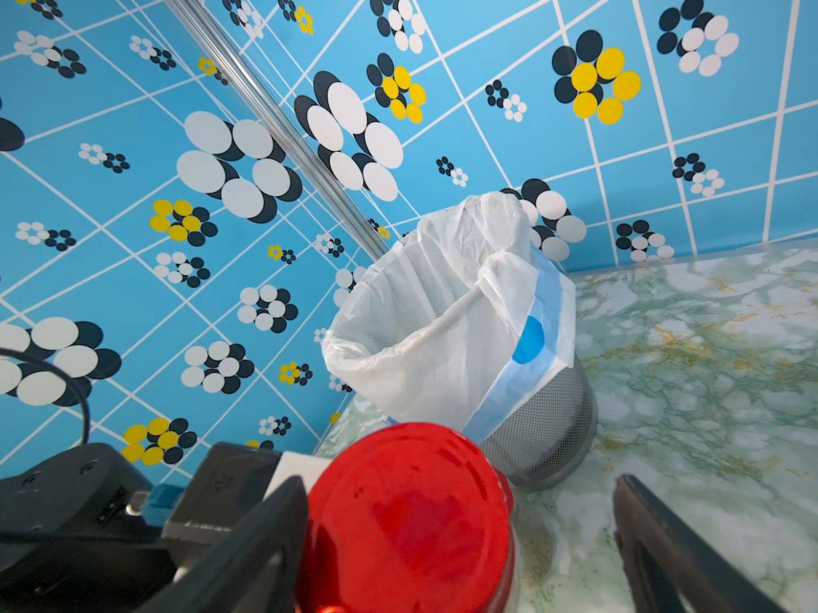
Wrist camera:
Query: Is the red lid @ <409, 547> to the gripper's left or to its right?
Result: Left.
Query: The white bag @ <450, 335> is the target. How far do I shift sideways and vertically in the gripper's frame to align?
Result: 0.2cm to the left; 5.1cm down.
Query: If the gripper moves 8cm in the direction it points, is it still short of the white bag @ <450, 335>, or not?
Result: Yes.
